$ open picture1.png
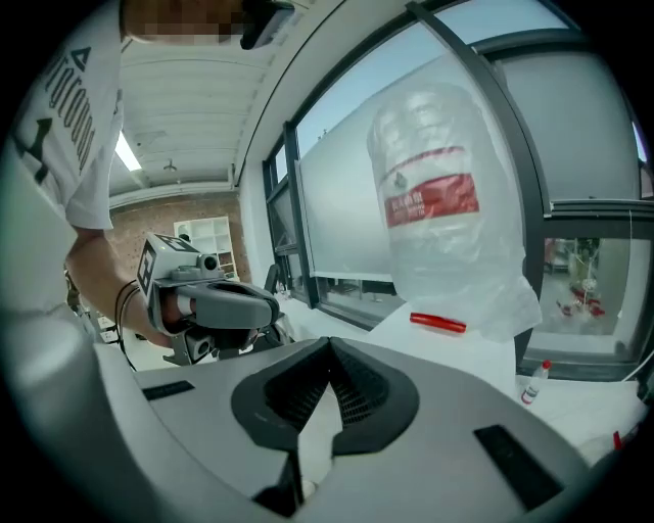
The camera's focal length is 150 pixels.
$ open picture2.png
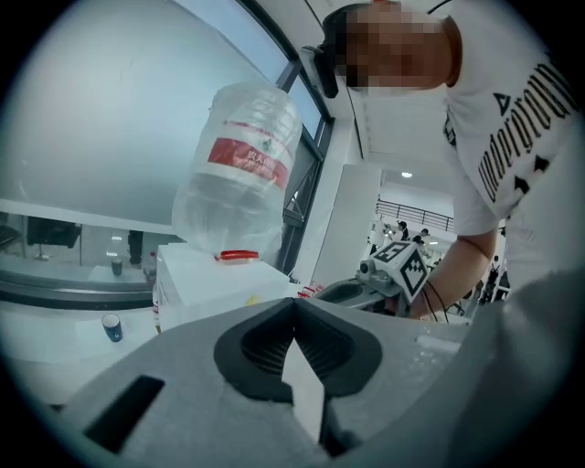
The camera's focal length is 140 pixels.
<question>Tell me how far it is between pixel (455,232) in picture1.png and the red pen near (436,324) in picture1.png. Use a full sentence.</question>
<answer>A string stretched from pixel (455,232) in picture1.png to the red pen near (436,324) in picture1.png would measure 0.16 metres.</answer>
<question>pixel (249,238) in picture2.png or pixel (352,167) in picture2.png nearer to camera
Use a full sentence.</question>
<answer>Comparing how far pixel (249,238) in picture2.png and pixel (352,167) in picture2.png are from the camera, the nearer is pixel (249,238) in picture2.png.</answer>
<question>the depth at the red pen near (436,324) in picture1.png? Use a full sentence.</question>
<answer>Along the camera's viewing axis, the red pen near (436,324) in picture1.png is 0.23 metres out.</answer>
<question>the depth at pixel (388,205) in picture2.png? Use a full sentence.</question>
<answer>The distance between the lens and pixel (388,205) in picture2.png is 6.89 metres.</answer>
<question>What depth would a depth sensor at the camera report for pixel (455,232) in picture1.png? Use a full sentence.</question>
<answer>The camera sees pixel (455,232) in picture1.png at a depth of 0.18 metres.</answer>
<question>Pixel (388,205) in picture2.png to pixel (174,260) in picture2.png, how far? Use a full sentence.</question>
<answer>Pixel (388,205) in picture2.png and pixel (174,260) in picture2.png are 8.92 metres apart.</answer>
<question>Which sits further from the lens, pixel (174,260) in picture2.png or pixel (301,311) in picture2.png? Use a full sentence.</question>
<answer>Out of pixel (301,311) in picture2.png and pixel (174,260) in picture2.png, the one further from the camera is pixel (174,260) in picture2.png.</answer>
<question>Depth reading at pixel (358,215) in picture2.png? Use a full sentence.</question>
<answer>Pixel (358,215) in picture2.png is at a depth of 1.32 metres.</answer>
